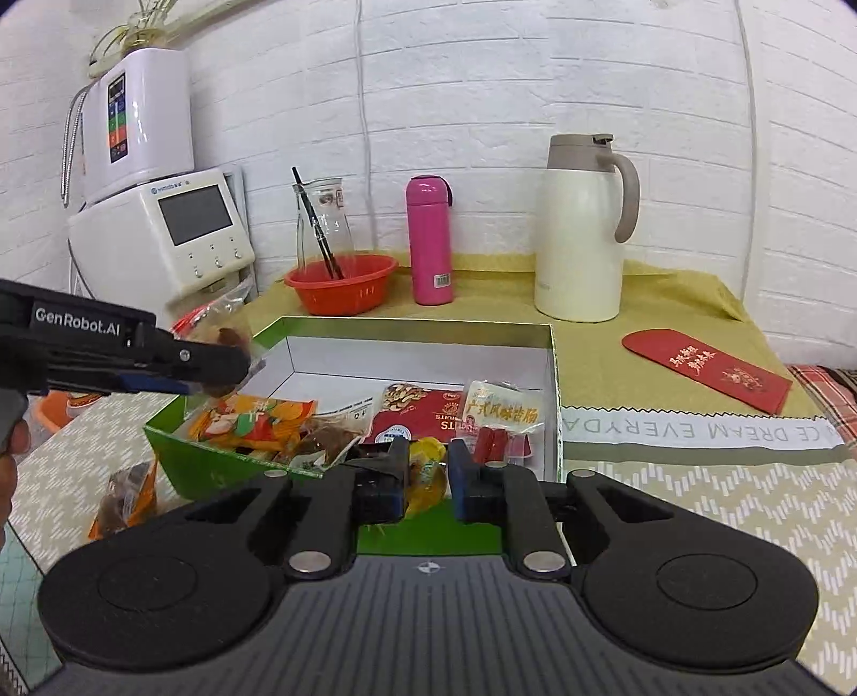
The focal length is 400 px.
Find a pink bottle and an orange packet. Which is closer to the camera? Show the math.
Pink bottle: pixel (429, 241), depth ≈ 59.1 cm
Orange packet: pixel (252, 421), depth ≈ 29.1 cm
Comparison: 29.1 < 59.1
Answer: orange packet
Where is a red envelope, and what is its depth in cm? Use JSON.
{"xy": [707, 370], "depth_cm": 37.8}
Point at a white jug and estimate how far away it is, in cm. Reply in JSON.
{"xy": [581, 231], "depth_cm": 48.7}
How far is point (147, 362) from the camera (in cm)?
12.2
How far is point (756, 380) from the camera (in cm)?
34.3
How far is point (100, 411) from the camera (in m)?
0.375
